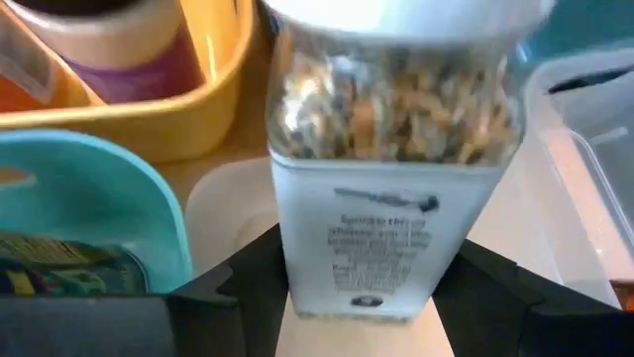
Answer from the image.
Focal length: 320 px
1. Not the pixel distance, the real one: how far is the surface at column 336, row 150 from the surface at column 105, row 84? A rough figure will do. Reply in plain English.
The distance is about 10 cm.
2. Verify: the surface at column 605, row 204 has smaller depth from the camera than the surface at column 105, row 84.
No.
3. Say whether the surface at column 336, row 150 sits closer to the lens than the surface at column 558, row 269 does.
Yes.
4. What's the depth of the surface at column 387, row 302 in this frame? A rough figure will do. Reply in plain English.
9 cm, roughly.
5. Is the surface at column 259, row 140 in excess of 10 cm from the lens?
Yes.
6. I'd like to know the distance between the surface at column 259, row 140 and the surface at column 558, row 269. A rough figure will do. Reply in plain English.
Roughly 19 cm in a straight line.
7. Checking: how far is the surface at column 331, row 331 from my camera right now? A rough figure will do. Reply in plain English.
The depth is 16 cm.
